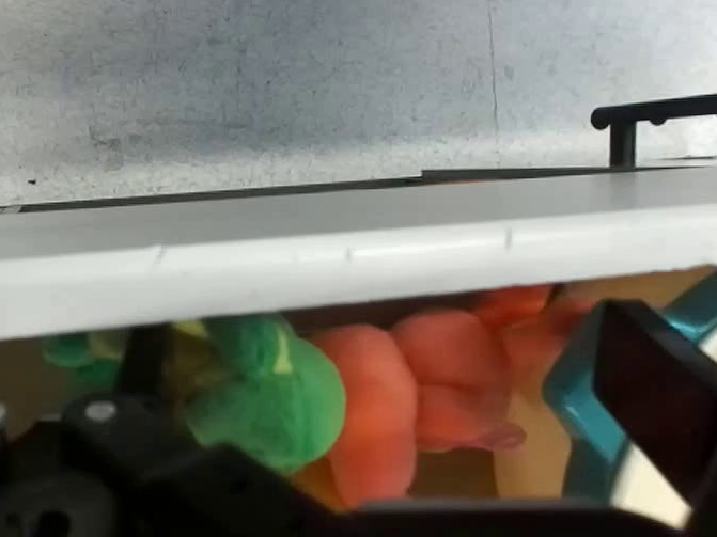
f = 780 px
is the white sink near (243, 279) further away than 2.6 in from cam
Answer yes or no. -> yes
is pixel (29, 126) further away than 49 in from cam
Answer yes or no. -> no
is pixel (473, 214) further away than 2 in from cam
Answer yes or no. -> yes
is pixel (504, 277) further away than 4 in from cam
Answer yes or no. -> yes
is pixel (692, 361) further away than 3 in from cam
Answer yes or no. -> yes
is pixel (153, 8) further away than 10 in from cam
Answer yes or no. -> yes
